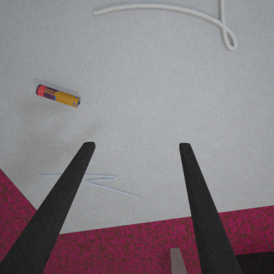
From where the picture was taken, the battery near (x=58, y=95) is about 311 mm away.
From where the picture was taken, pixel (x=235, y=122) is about 324 mm away.
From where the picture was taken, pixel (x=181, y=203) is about 463 mm away.
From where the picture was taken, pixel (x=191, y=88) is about 298 mm away.
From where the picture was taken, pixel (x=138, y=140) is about 368 mm away.
